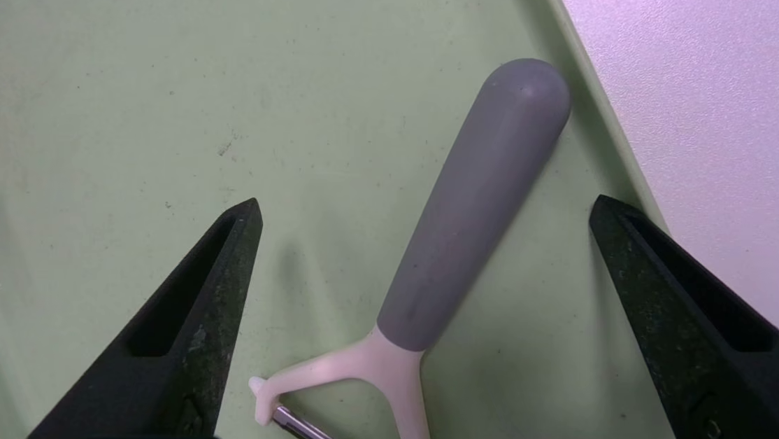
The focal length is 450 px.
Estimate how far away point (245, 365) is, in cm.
16.3
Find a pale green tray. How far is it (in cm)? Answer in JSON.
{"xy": [159, 99], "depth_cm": 15.9}
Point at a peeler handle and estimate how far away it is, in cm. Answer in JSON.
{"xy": [517, 118], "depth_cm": 11.2}
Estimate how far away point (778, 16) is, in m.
0.112
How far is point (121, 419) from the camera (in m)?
0.064
